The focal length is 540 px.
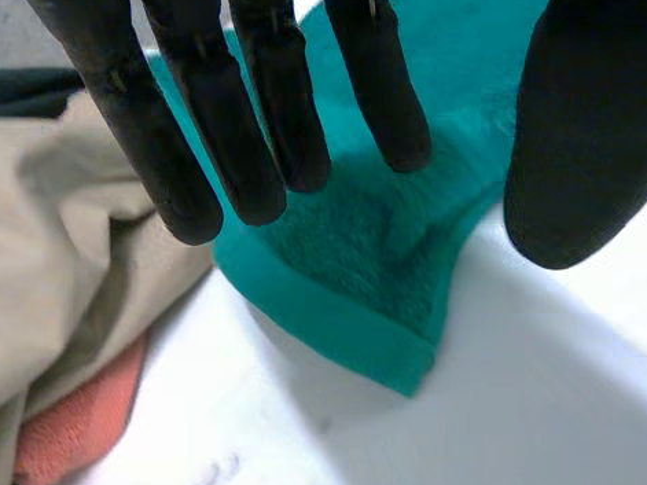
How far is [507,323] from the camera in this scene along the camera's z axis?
0.560 ft

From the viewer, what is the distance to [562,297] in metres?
0.167

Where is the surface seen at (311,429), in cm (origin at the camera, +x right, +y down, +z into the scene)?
(-0.4, 6.6, 18.8)

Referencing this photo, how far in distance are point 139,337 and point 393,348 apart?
5.68 inches

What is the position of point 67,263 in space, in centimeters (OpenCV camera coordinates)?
(-10.8, 0.9, 23.3)

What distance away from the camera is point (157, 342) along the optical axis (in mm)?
264

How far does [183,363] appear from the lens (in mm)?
245

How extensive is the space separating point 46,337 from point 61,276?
1.00 inches

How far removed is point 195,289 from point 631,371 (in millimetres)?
200

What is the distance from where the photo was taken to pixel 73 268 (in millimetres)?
234

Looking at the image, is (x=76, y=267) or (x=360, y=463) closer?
(x=360, y=463)

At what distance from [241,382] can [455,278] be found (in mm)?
96

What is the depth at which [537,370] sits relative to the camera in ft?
0.514

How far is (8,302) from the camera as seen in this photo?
220mm

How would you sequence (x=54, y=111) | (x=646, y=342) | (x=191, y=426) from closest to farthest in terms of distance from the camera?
1. (x=646, y=342)
2. (x=191, y=426)
3. (x=54, y=111)

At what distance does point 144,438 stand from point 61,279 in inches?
2.98

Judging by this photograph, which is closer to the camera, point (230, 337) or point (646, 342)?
point (646, 342)

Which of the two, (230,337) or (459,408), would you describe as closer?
(459,408)

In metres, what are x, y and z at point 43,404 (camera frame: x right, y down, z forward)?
(-0.117, 0.068, 0.230)

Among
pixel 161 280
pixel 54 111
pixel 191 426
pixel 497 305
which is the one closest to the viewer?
pixel 497 305

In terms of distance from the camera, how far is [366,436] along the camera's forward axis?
0.572ft

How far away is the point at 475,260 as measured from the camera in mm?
190

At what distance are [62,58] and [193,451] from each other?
1.854 ft
